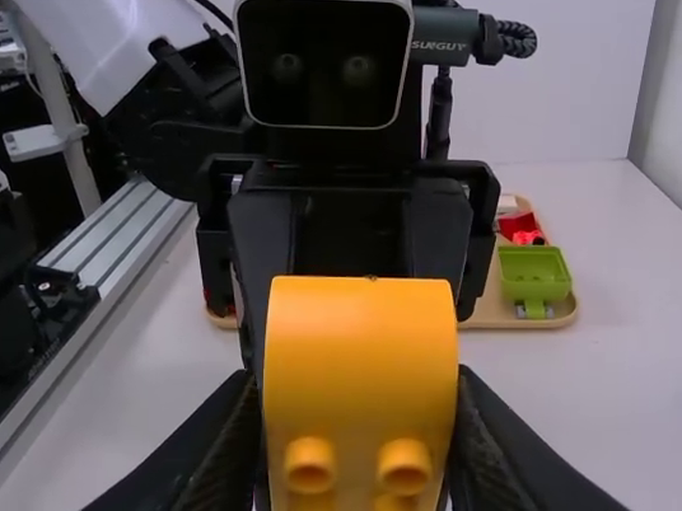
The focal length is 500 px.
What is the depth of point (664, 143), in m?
0.73
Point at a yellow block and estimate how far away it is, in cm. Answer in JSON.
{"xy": [361, 352], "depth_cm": 8.2}
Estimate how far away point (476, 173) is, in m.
0.17
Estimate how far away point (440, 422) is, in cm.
8.3
